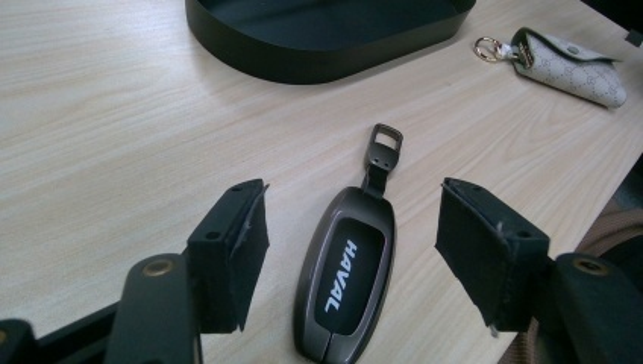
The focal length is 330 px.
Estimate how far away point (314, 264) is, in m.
0.151
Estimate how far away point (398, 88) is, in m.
0.263
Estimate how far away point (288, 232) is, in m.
0.173
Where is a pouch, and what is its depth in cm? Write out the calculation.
Location: (549, 59)
Edges: (487, 36), (622, 87)
Size in the image = √((622 − 487)² + (87 − 36)²) = 144 px
Real size ≈ 13.5 cm
Depth = focal length × real size ÷ size in the image = 330 × 13.5 ÷ 144 = 30.9 cm
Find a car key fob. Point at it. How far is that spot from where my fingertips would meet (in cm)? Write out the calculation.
Where the fingertips would meet: at (349, 204), depth ≈ 11.4 cm
Car key fob: at (346, 267), depth ≈ 15.4 cm
Ahead = object depth − fingertip depth = 15.4 − 11.4 = 4.0 cm
Right of the fingertips ≈ 0.2 cm
Down from the fingertips ≈ 3.3 cm
Straight-line distance = √(ahead² + right² + down²) = √(4.0² + 0.2² + 3.3²) = 5.2 cm
